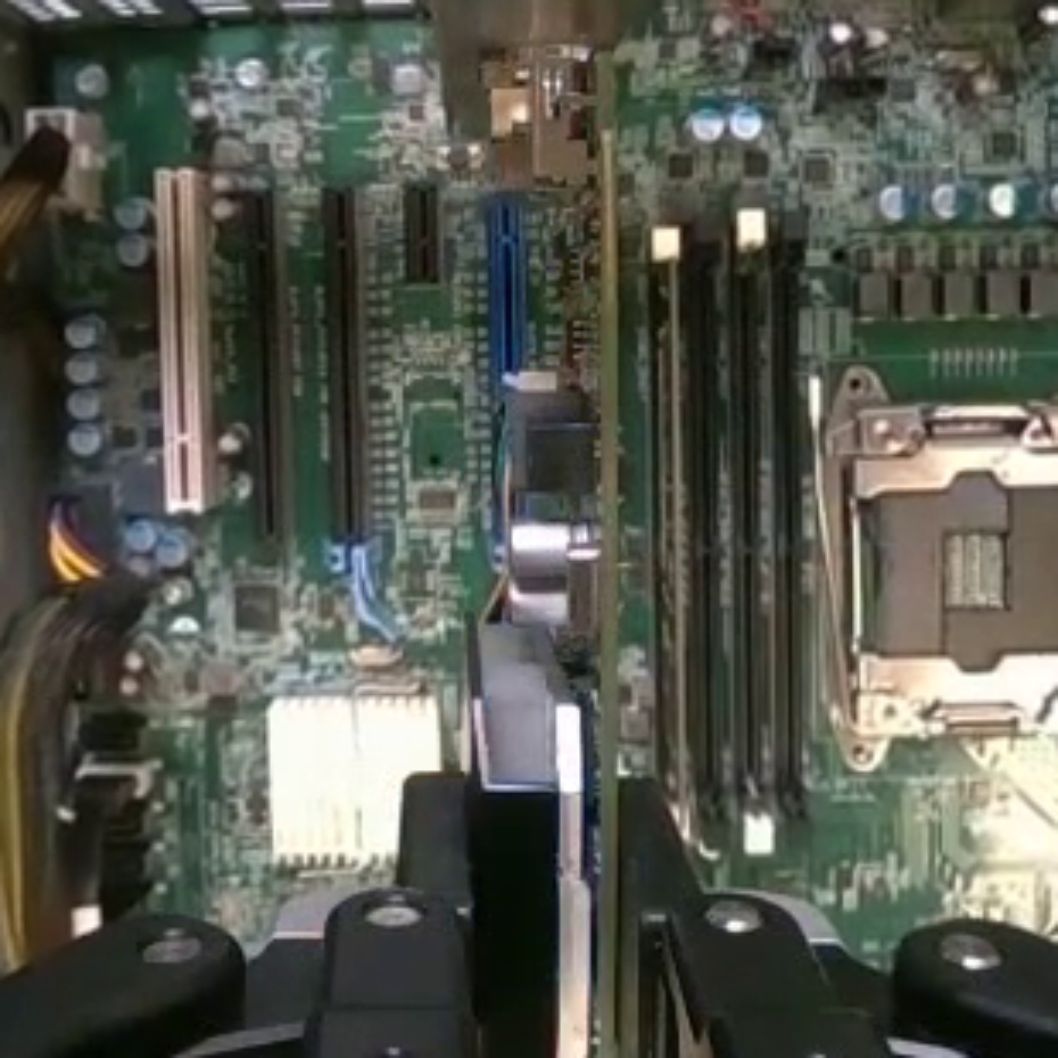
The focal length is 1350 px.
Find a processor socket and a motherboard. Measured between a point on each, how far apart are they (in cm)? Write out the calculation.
Processor socket: at (970, 517), depth ~ 33.4 cm
Motherboard: at (970, 336), depth ~ 33.2 cm
Difference across the image ~ 4.5 cm
Depth difference = 33.4 - 33.2 = 0.2 cm
Distance = sqrt(difference across the image**2 + depth difference**2) = sqrt(4.5**2 + 0.2**2) = 4.5 cm
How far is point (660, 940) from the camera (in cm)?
11.9
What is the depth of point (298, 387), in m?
0.344
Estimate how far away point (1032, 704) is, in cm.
33.5
